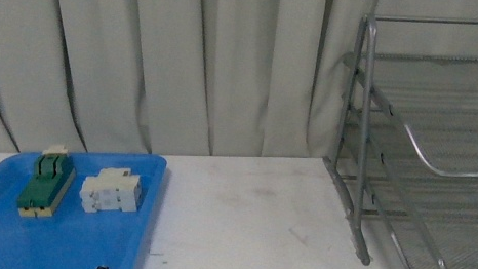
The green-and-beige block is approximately 54 millimeters in width.
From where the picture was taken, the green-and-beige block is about 586 millimeters away.
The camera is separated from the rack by 512 millimeters.
